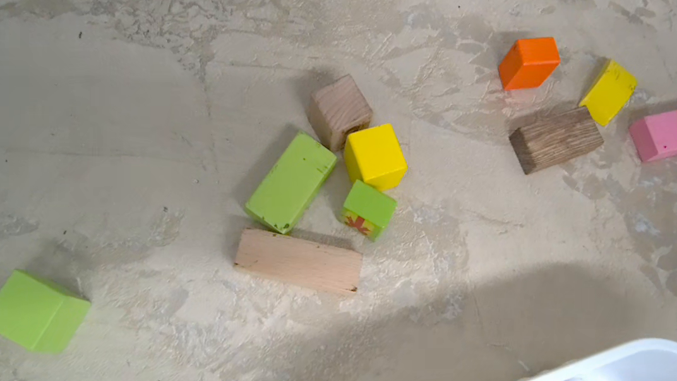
object length the green block located at <286, 193>: 60 mm
gripper opening for the green block located at <286, 193>: 31 mm
range the green cube located at <370, 208> to the green block located at <286, 193>: 53 mm
